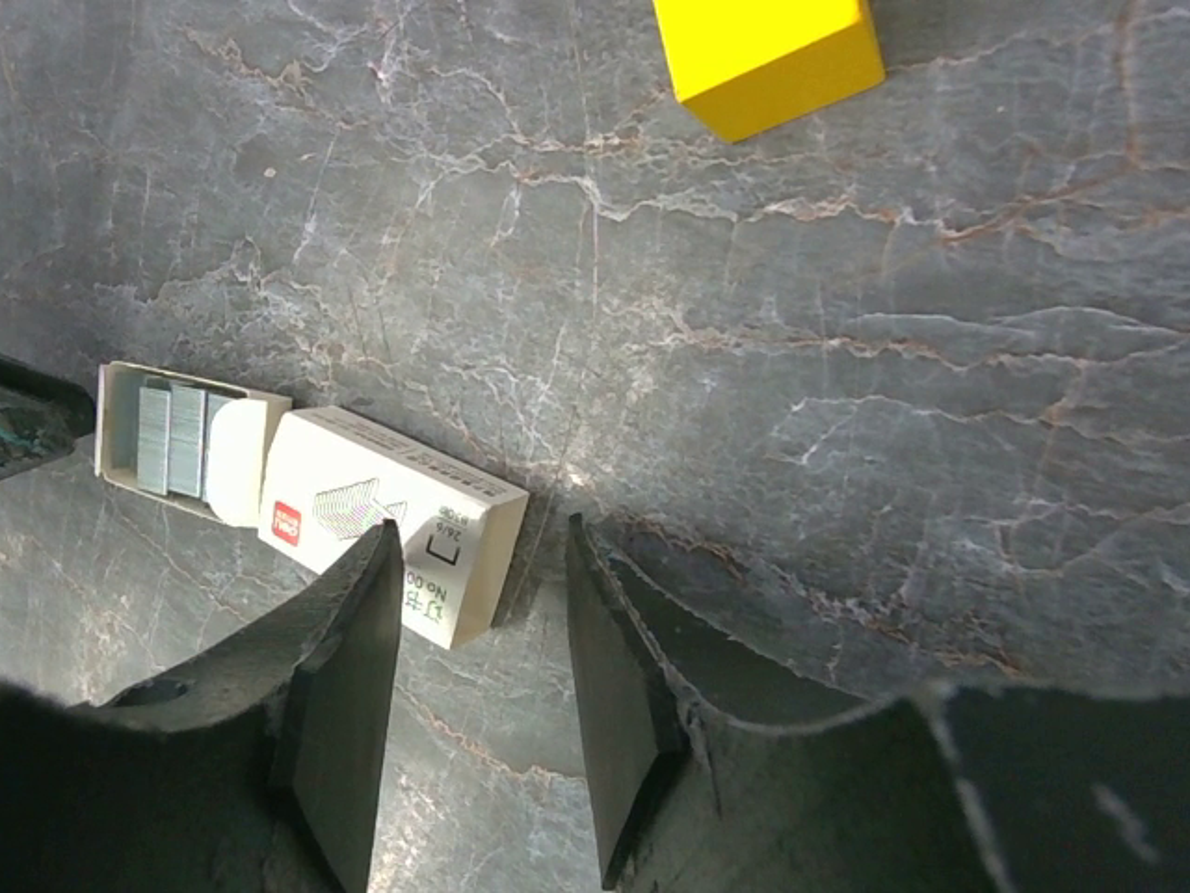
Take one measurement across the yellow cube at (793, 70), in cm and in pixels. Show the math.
Physical span ~ 3.2 cm
Edges: (670, 70), (884, 70)
Apparent span = 884 - 670 = 214 px
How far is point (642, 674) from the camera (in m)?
0.079
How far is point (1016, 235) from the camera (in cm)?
11.4
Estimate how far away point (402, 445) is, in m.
0.168
